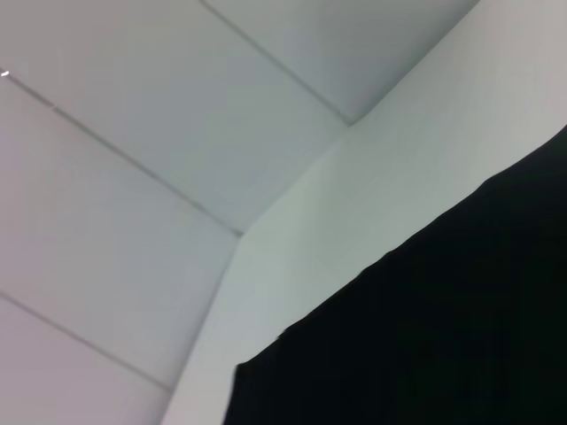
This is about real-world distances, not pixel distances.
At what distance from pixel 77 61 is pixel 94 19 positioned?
100 millimetres

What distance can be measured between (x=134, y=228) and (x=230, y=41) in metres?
0.428

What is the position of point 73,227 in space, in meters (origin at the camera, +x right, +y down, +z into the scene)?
(-0.411, 0.024, 1.032)

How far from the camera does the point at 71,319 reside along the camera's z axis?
0.949m

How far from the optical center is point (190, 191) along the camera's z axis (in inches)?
47.05

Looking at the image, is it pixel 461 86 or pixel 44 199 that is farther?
pixel 44 199

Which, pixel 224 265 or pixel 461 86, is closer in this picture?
pixel 461 86

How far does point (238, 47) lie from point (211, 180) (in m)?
0.315

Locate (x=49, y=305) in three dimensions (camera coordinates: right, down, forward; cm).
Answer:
(-41.5, 15.7, 94.0)

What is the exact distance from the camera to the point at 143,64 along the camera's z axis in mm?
1012

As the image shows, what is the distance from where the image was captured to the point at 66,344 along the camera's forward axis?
923 millimetres

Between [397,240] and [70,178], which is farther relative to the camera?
[70,178]

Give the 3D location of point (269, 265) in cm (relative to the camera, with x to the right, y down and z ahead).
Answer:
(-3.3, 8.9, 93.4)

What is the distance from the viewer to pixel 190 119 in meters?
1.072

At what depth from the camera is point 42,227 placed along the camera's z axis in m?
0.998

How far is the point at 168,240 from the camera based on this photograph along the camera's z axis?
113.8 cm

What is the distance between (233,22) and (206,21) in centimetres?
4.8

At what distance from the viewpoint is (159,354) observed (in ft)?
3.310

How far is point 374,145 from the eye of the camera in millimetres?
837

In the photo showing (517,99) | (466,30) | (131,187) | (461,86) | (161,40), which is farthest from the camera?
(131,187)

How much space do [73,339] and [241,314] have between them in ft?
0.976

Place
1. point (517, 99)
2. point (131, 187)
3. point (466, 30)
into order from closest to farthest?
point (517, 99) → point (466, 30) → point (131, 187)

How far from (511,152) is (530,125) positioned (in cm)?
3.1
